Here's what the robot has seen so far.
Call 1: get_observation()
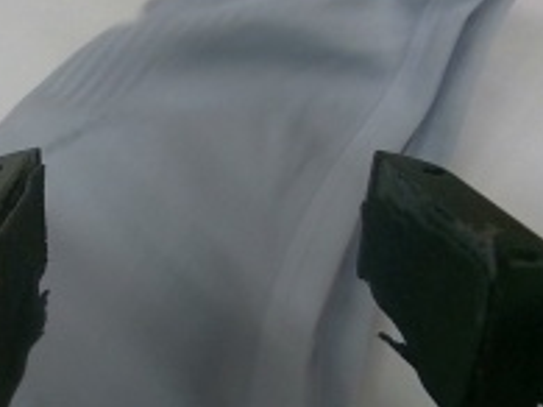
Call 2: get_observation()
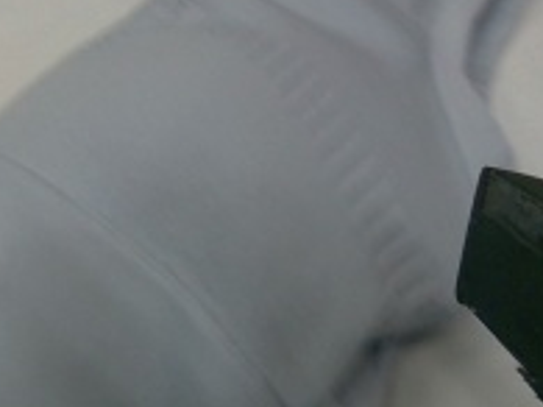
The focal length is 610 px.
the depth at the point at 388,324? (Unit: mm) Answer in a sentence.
From the lens, the point at 388,324 is about 181 millimetres away.
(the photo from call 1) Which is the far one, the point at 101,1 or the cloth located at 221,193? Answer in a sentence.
Between the point at 101,1 and the cloth located at 221,193, the object deeper in the scene is the point at 101,1.
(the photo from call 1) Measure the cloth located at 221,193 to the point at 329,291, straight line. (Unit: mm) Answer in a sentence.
The real-world distance between the cloth located at 221,193 and the point at 329,291 is approximately 42 millimetres.
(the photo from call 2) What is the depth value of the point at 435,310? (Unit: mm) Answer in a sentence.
The distance from the camera to the point at 435,310 is 188 millimetres.
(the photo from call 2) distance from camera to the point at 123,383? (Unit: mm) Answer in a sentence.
The point at 123,383 is at a depth of 160 millimetres.
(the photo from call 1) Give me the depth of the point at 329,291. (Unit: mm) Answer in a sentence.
The photo places the point at 329,291 at a depth of 180 millimetres.
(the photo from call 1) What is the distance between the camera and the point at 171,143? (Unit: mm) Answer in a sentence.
The camera sees the point at 171,143 at a depth of 193 millimetres.
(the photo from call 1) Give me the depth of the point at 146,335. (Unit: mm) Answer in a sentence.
The photo places the point at 146,335 at a depth of 173 millimetres.
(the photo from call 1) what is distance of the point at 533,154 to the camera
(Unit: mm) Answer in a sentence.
The camera's distance to the point at 533,154 comes out to 215 millimetres.
